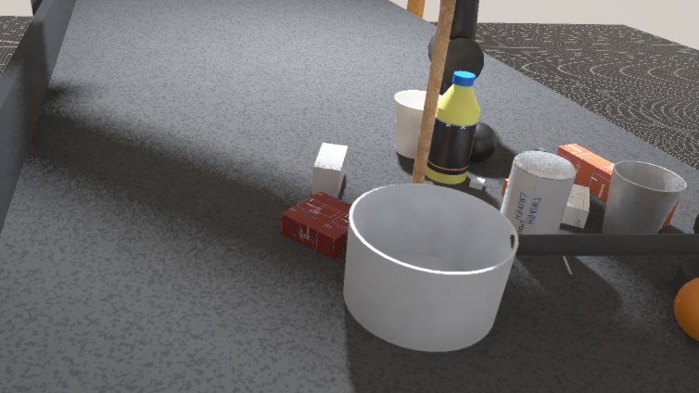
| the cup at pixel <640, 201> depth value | 28.7 in |
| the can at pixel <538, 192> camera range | 27.3 in |
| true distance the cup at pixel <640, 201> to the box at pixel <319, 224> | 15.7 in |
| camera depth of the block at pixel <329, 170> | 31.0 in |
